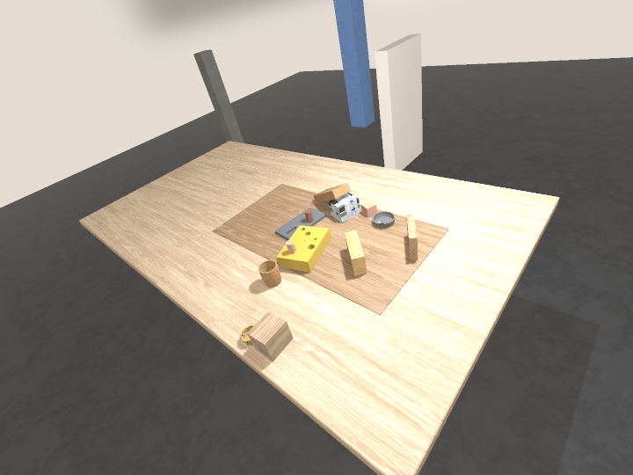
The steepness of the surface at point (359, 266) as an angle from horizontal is 90 deg.
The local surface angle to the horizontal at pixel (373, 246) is 0 deg.
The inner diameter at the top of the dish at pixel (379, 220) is 57 mm.
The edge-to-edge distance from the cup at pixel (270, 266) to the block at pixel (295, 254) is 26 mm.
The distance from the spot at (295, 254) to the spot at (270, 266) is 73 mm.
